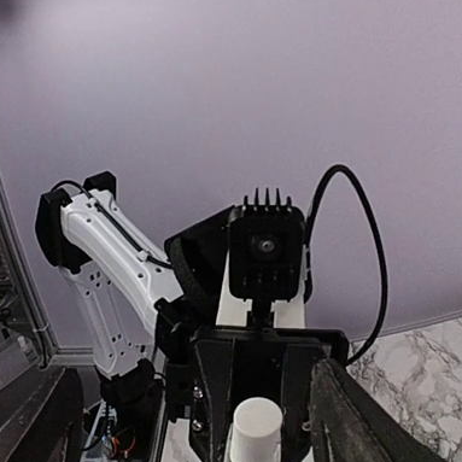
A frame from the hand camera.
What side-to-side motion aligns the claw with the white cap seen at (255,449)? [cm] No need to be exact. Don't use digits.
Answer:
right two centimetres
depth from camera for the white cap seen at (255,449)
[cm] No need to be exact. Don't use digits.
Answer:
twelve centimetres
